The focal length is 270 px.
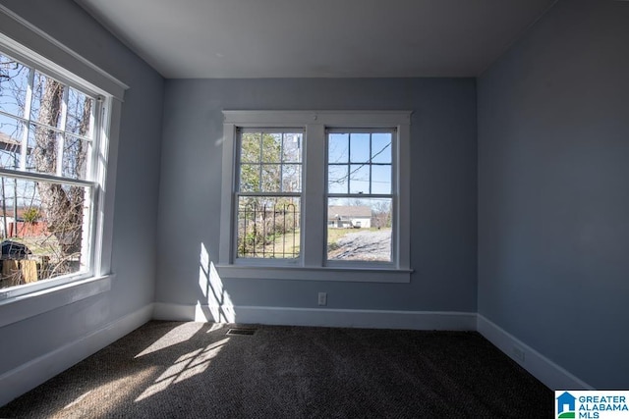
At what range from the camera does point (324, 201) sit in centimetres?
293

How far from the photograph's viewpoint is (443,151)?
2.82m

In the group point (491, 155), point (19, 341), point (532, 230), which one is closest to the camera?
point (19, 341)

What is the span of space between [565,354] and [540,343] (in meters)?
0.21

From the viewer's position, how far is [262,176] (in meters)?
2.99

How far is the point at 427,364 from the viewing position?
211cm

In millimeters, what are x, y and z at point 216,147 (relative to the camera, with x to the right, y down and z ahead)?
(-1071, -678, 2941)

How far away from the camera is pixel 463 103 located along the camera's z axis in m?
2.83

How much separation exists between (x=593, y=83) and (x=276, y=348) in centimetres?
290

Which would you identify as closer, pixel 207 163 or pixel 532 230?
pixel 532 230

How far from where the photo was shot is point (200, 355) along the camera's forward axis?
2.18 metres

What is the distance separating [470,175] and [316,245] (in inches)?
69.5

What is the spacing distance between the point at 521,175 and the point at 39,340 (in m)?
3.71

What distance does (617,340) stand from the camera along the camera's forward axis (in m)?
1.46

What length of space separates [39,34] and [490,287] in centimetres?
400

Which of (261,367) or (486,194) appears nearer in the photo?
(261,367)

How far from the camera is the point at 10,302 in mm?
1586

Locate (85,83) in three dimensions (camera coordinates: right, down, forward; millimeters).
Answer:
(-1782, -981, 2096)

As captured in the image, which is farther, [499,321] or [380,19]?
[499,321]

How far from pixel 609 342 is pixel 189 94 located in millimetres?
3935

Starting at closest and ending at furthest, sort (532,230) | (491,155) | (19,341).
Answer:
1. (19,341)
2. (532,230)
3. (491,155)

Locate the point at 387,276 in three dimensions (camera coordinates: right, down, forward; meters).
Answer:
(0.76, 0.70, 2.80)

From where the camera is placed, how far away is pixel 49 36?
5.80 ft
